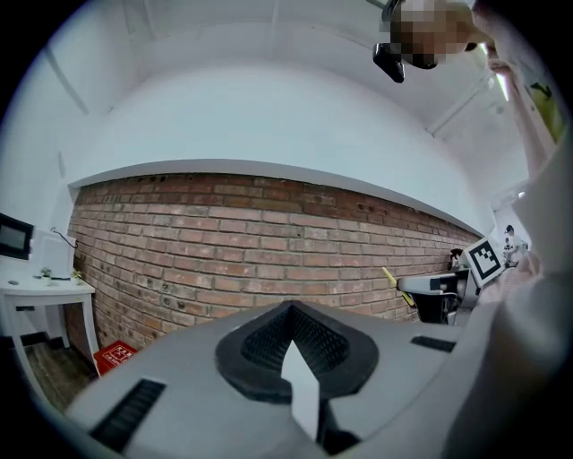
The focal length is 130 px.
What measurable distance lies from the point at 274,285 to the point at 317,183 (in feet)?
1.609

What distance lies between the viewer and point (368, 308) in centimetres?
54.2

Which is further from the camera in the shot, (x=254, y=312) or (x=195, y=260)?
(x=195, y=260)

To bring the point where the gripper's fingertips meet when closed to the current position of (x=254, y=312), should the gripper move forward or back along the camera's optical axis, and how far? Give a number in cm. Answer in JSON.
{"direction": "back", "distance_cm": 2.0}

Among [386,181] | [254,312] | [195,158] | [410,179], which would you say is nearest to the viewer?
[254,312]

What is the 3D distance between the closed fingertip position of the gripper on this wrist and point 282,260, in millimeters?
438

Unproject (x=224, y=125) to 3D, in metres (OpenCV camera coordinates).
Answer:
(-0.300, -0.492, 0.502)

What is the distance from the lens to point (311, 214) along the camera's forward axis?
61.3 cm

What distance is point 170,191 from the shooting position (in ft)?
1.746

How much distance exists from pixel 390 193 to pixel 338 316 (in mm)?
761

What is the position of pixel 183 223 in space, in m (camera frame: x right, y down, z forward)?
(-0.467, -0.032, 0.510)

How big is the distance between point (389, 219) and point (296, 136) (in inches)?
26.81

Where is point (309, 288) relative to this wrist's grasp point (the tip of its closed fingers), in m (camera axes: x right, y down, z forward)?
(0.078, 0.184, 0.419)

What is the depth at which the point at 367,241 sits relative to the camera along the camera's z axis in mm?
628

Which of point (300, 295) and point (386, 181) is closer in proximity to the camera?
point (300, 295)

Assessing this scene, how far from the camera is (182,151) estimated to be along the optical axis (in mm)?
440

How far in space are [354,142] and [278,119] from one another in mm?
404

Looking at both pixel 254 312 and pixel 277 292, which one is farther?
pixel 277 292

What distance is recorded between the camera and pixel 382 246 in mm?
637

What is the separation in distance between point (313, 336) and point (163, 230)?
2.359 ft

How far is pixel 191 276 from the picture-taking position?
464 mm

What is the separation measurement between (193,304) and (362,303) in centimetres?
73.6

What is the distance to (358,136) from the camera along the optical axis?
24.20 inches

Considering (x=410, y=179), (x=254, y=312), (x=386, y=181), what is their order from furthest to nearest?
(x=410, y=179)
(x=386, y=181)
(x=254, y=312)

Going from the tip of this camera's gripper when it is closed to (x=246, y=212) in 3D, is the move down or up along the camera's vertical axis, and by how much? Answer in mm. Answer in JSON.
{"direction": "up", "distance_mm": 136}

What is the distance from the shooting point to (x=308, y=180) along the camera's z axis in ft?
1.934

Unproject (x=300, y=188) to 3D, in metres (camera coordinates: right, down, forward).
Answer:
(0.058, -0.206, 0.638)
